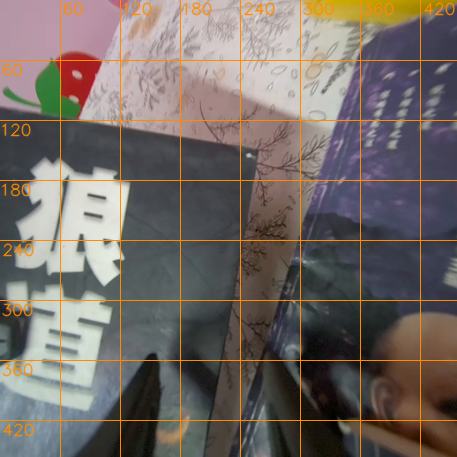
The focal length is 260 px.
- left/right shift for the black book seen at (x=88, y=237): 5.0 centimeters to the left
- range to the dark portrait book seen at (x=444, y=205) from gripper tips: 9.4 centimeters
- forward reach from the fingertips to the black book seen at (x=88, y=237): 3.1 centimeters
